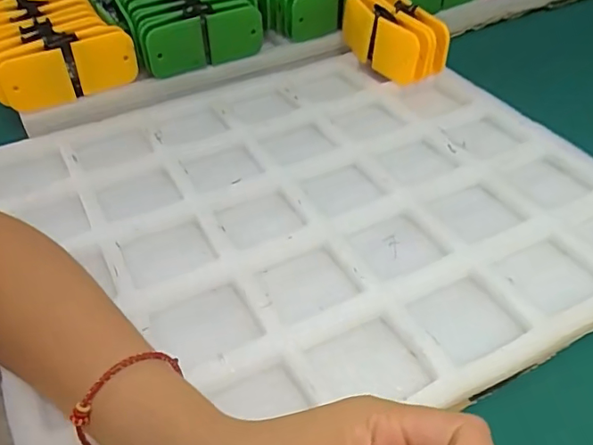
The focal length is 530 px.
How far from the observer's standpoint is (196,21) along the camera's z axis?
49.3cm

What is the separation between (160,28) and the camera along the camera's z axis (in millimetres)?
488

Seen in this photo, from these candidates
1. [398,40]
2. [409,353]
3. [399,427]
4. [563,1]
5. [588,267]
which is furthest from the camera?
[563,1]

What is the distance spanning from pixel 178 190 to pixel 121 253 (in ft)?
0.233

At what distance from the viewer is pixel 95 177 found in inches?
16.22

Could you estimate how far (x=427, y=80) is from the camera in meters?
0.513

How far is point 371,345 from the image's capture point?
0.309m

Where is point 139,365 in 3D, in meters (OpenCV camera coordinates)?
(-0.071, 0.065, 0.233)

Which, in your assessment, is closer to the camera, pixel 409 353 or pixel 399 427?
pixel 399 427

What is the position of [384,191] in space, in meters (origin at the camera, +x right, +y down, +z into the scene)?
(0.064, -0.022, 0.395)

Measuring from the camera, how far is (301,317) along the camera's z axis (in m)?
0.313

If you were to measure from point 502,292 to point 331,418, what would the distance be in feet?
0.559

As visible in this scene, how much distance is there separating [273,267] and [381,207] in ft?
0.311

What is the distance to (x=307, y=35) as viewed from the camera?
0.577 meters

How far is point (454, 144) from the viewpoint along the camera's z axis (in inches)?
17.12

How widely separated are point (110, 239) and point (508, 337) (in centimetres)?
25.9

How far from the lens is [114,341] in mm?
265

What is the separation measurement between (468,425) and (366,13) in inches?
17.77

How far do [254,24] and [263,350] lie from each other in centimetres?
34.3

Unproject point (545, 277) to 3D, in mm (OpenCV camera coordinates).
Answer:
(155, 36, 338)

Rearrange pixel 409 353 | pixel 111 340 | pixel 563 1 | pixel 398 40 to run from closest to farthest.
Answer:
pixel 111 340, pixel 409 353, pixel 398 40, pixel 563 1

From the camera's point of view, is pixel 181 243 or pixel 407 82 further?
pixel 407 82

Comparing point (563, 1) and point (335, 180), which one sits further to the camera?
point (563, 1)
